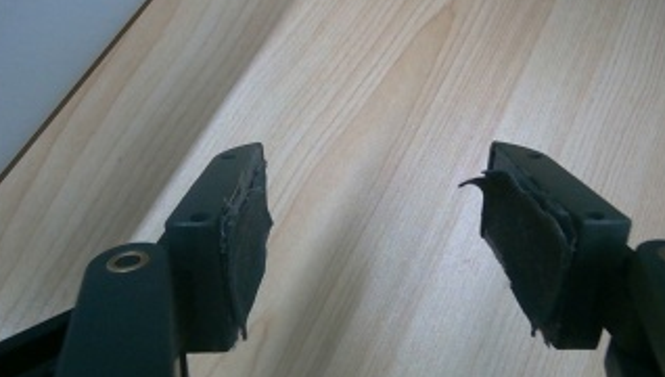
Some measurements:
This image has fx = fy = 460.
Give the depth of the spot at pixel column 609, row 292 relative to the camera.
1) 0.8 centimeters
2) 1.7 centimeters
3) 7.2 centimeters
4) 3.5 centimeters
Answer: 3) 7.2 centimeters
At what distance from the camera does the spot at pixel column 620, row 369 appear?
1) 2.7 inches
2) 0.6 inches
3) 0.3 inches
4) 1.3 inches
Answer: 1) 2.7 inches
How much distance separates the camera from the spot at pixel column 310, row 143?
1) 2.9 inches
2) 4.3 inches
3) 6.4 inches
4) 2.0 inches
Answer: 3) 6.4 inches
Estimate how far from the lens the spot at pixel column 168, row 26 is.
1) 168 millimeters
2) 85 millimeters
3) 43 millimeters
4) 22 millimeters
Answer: 1) 168 millimeters
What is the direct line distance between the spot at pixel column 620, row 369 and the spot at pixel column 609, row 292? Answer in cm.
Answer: 1.2 centimeters
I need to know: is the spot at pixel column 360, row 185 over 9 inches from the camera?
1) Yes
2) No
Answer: 2) No
